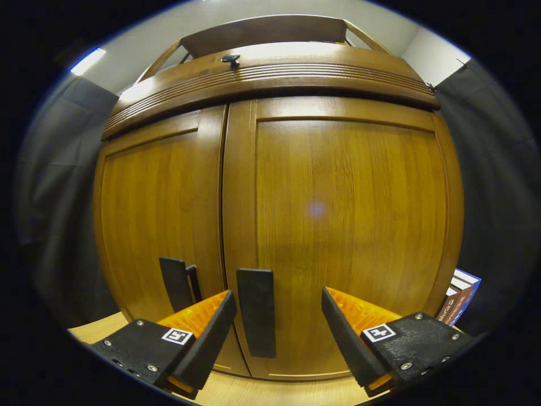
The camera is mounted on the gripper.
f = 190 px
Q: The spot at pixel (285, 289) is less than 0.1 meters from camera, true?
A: no
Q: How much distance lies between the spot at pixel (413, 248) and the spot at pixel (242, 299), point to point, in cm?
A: That's roughly 18.3 centimeters.
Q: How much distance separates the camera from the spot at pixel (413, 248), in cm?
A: Somewhere near 13.8 centimeters.
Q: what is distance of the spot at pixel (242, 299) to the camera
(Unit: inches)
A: 5.7 inches, roughly.
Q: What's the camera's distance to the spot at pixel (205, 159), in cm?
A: I'd say 18.5 centimeters.
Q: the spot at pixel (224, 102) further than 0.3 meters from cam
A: no
